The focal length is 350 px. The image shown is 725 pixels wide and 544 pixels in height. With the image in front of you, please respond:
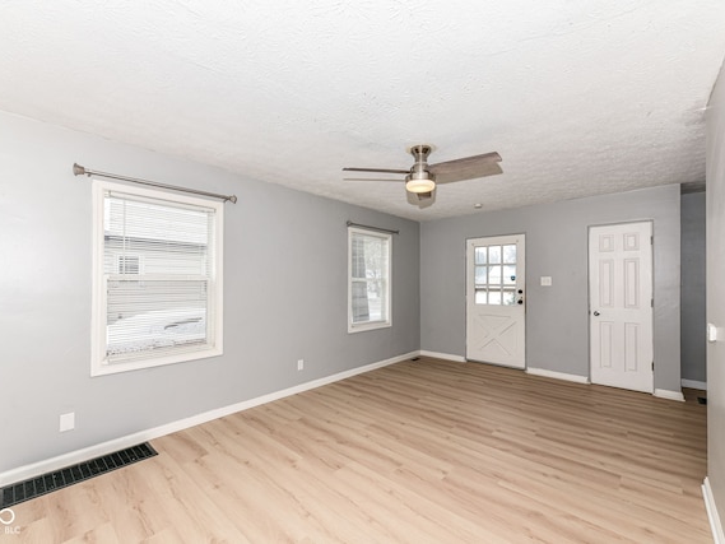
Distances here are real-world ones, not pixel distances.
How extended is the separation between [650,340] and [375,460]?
3.72 m

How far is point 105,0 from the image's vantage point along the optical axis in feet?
4.60

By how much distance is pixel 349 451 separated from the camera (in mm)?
2781

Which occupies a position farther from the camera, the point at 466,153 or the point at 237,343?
the point at 237,343

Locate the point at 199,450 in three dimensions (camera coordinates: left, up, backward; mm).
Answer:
(1303, -1427, -2805)

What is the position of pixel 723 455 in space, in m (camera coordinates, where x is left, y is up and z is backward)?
(-1.84, -0.94, -1.73)

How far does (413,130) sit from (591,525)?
2.69 metres

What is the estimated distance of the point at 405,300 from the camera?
19.5 ft

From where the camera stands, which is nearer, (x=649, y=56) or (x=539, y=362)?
(x=649, y=56)

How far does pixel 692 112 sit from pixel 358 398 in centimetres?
379

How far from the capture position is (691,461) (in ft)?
8.31

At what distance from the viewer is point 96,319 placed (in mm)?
2722

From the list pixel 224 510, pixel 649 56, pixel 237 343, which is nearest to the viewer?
pixel 649 56

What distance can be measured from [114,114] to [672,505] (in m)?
4.34

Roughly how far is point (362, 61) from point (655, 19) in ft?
4.21

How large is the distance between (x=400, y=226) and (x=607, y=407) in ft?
12.1

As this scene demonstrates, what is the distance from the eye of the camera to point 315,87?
1.99m

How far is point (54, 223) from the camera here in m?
2.56

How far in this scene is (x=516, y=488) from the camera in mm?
2263

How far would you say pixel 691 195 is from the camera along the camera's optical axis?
175 inches

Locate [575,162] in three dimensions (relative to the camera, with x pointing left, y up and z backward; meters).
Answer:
(-2.00, 1.03, -3.21)

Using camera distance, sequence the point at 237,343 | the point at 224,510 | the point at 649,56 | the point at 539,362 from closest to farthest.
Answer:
the point at 649,56
the point at 224,510
the point at 237,343
the point at 539,362

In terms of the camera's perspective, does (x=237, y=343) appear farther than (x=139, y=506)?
Yes
